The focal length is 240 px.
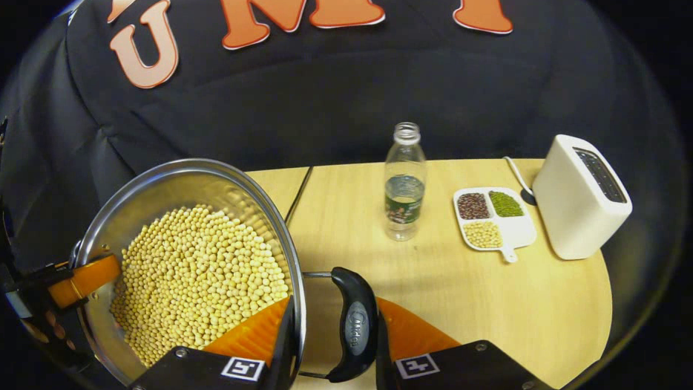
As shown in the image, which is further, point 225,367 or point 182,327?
point 182,327

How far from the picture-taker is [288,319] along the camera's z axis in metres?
0.097

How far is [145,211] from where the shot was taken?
0.579ft

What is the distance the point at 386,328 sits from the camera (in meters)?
0.091

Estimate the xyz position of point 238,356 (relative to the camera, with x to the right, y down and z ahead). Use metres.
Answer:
(-0.038, 0.067, 0.065)

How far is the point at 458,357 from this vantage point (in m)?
0.059

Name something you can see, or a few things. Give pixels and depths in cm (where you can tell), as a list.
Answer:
- white toaster (581, 197)
- pot (191, 271): 15.8 cm
- plastic bottle (404, 182)

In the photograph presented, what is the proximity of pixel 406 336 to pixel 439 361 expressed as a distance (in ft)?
0.088

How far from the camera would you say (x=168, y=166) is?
6.84 inches

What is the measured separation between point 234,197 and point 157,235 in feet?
0.333

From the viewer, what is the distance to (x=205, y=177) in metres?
0.173

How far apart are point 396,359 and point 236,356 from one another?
0.060 metres

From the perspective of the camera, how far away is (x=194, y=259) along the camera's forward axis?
16.5 cm

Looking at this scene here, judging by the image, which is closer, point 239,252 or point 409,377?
point 409,377

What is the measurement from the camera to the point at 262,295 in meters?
0.147

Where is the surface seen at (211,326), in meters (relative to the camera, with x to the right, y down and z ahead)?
(-0.093, 0.105, 0.129)

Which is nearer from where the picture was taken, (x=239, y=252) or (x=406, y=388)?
(x=406, y=388)

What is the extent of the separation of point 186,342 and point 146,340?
0.052 m
